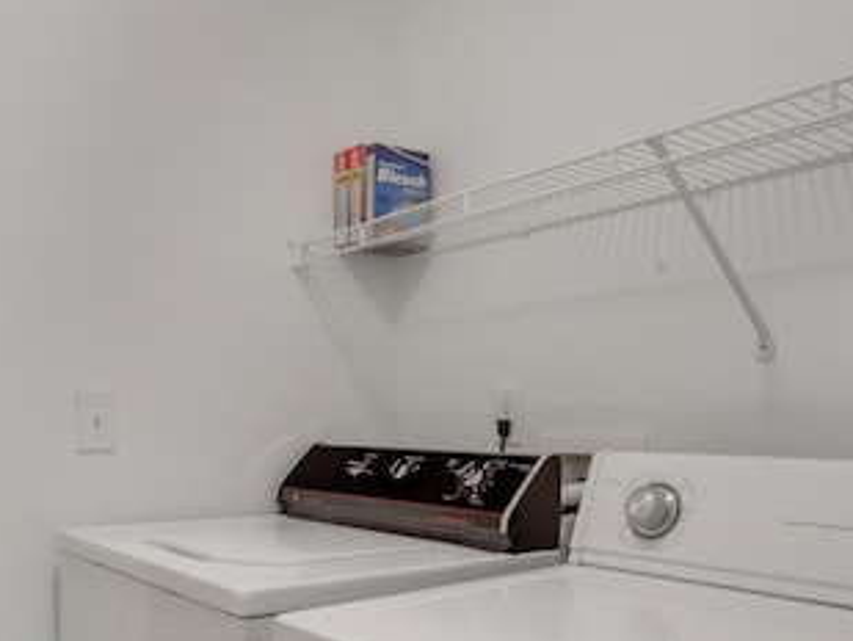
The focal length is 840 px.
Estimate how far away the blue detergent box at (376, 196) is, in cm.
202.8
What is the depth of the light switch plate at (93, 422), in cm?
178.4
